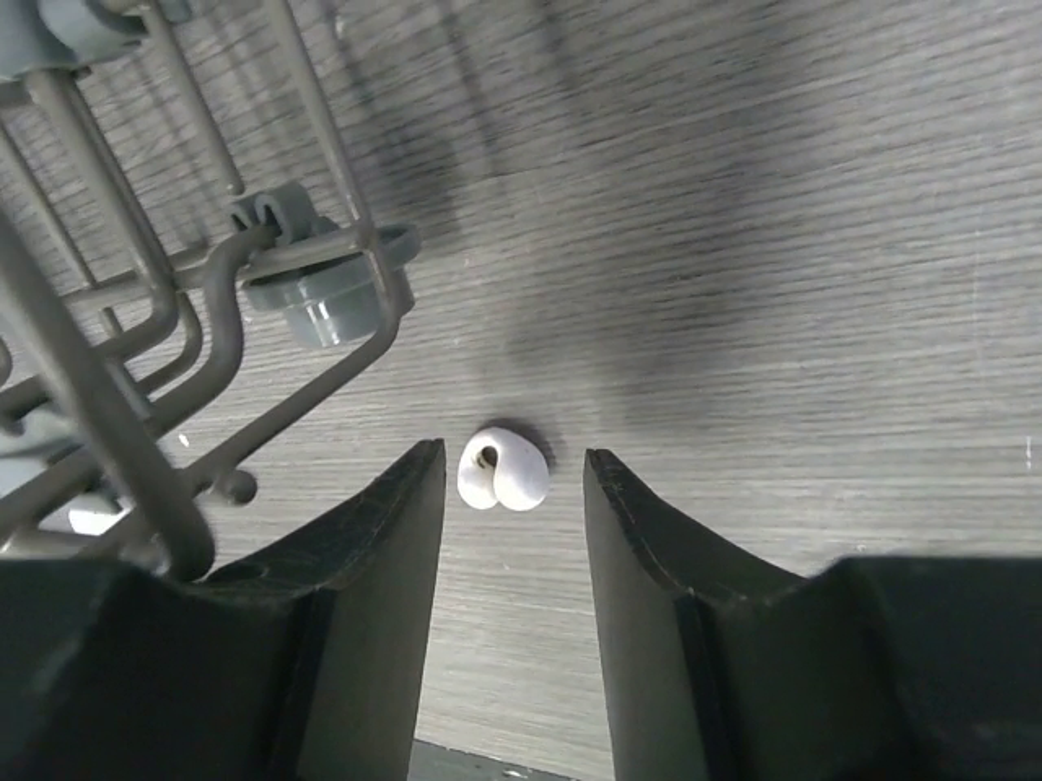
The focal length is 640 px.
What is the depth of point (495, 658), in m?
0.242
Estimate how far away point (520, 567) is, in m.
0.204
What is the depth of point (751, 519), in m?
0.158
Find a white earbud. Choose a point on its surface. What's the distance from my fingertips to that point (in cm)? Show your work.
Where the fingertips would meet: pixel (511, 466), depth ≈ 14.9 cm
White earbud: pixel (505, 467), depth ≈ 16.6 cm
Ahead = object depth - fingertip depth = 16.6 - 14.9 = 1.7 cm
Right of the fingertips ≈ -0.2 cm
Down from the fingertips ≈ 0.2 cm
Total distance = sqrt(ahead^2 + right^2 + down^2) = sqrt(1.7^2 + (-0.2)^2 + 0.2^2) = 1.7 cm
